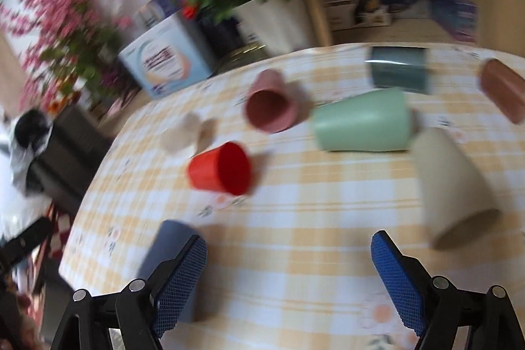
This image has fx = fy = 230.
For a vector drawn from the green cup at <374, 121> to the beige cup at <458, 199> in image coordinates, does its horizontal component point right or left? right
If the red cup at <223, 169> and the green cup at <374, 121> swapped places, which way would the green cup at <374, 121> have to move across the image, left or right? left
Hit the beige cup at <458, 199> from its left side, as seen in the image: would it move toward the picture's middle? no
